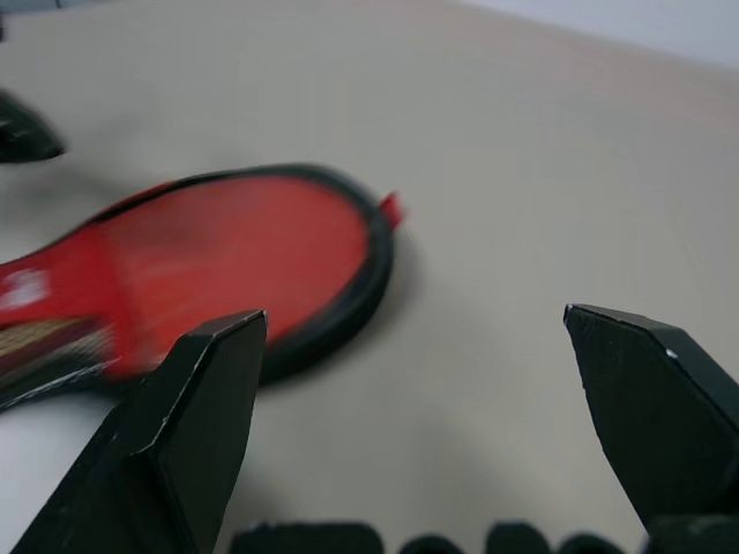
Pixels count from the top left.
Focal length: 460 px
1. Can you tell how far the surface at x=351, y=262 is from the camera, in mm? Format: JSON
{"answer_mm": 207}
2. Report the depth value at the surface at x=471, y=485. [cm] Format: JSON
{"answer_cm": 14.0}
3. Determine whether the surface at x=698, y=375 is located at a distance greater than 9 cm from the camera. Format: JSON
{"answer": false}
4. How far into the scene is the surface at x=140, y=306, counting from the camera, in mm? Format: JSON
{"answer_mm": 192}
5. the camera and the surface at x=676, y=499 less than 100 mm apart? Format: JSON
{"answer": true}
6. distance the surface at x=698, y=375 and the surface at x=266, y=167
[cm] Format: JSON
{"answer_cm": 23.8}
